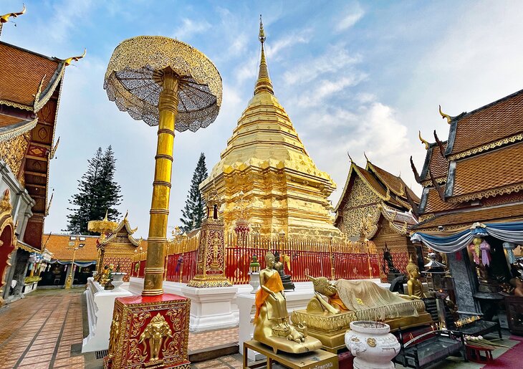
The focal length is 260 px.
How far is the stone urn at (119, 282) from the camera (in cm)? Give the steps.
Edge pixels: (118, 272), (118, 291)
Real size ≈ 30.7 cm
Size in pixels = 291 - 272 = 19 px
Distance from the camera = focal length × real size / size in pixels = 260 × 30.7 / 19 = 420.1 cm
